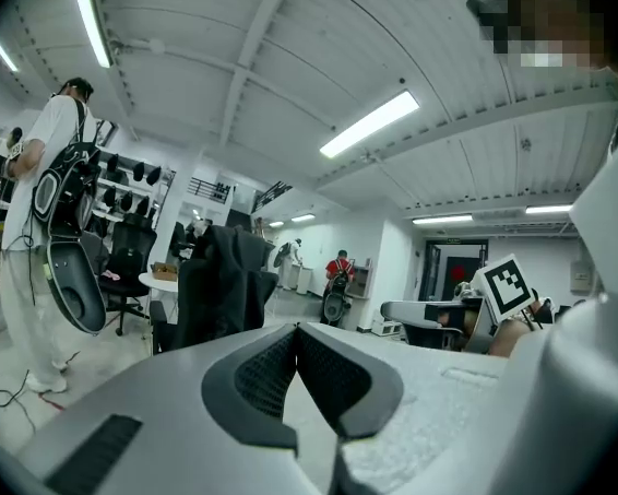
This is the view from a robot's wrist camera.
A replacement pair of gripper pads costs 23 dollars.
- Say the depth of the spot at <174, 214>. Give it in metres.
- About 2.12m
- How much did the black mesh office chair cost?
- Can't tell from the photo.
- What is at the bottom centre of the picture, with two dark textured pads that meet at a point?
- The gripper's jaws.
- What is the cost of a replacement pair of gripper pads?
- A replacement pair costs 23 dollars.
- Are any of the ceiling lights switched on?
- Yes, several are.
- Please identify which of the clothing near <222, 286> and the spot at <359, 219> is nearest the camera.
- The clothing near <222, 286>
